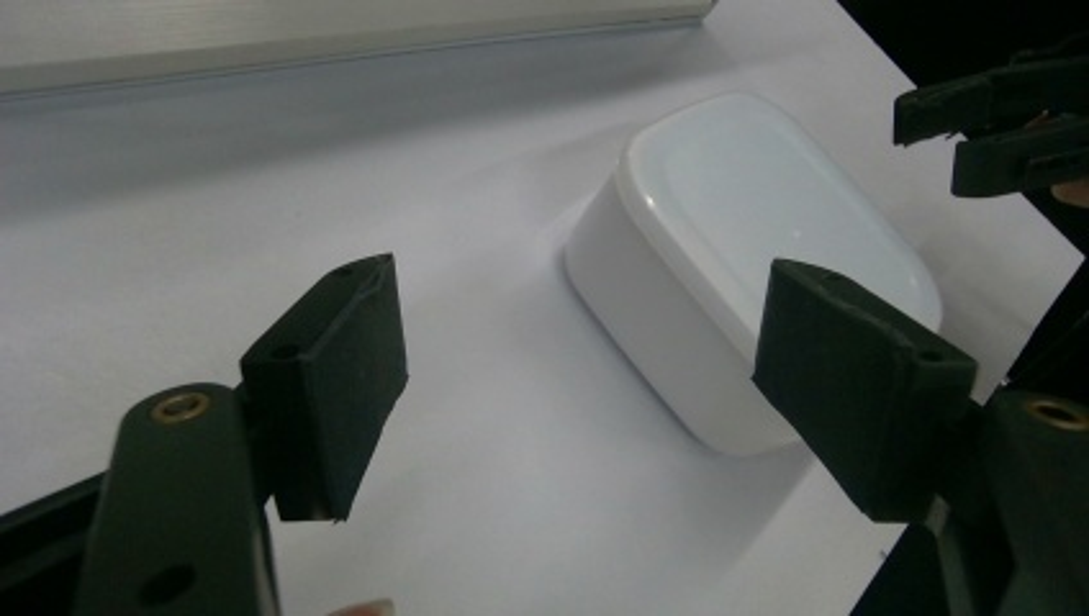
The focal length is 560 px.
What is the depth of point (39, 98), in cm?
17.5
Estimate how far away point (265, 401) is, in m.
0.073
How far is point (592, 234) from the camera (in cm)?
20.4
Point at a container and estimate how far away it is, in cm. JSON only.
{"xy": [751, 265], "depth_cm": 18.0}
